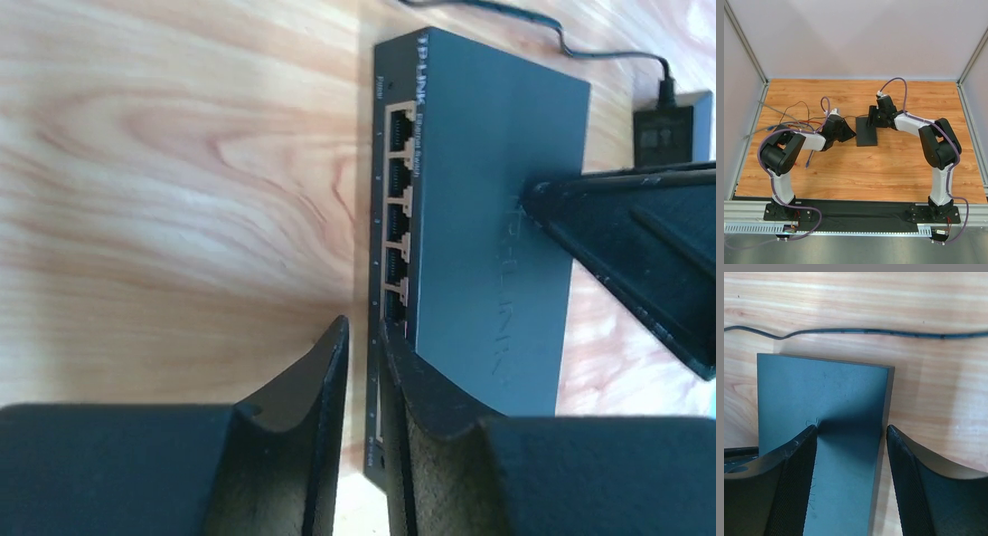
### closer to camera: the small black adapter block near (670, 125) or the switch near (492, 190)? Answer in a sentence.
In the depth comparison of the small black adapter block near (670, 125) and the switch near (492, 190), the closer one is the switch.

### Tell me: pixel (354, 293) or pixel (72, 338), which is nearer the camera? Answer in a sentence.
Comparing how far pixel (354, 293) and pixel (72, 338) are from the camera, the nearer is pixel (72, 338).

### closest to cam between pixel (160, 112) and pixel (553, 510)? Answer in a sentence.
Of pixel (160, 112) and pixel (553, 510), the one in front from the camera's view is pixel (553, 510).

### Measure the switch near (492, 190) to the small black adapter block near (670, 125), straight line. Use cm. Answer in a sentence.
The real-world distance between the switch near (492, 190) and the small black adapter block near (670, 125) is approximately 18.7 centimeters.

